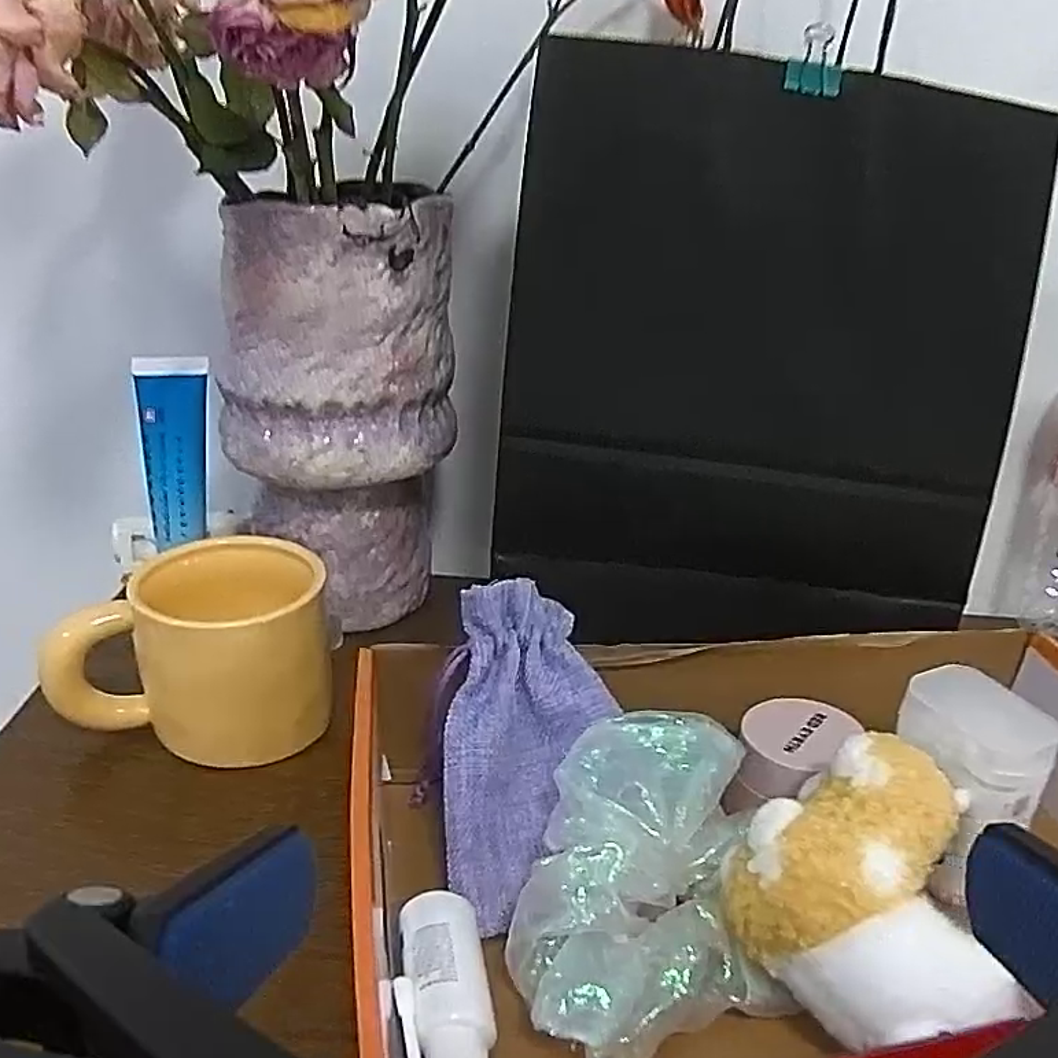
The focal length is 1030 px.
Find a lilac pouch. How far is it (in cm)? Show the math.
Pixel: (526, 697)
Edge pixels: (495, 935), (548, 600)
Span in the image = √((548 − 495)² + (935 − 600)²) = 339 px
Physical span ≈ 13.5 cm
Distance = focal length × physical span ÷ span in the image = 1030 × 13.5 ÷ 339 = 41.0 cm
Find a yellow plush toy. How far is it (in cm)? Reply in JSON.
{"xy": [824, 895], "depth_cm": 31.4}
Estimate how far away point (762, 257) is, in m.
0.47
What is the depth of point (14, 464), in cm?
63.2
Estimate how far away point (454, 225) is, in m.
0.57
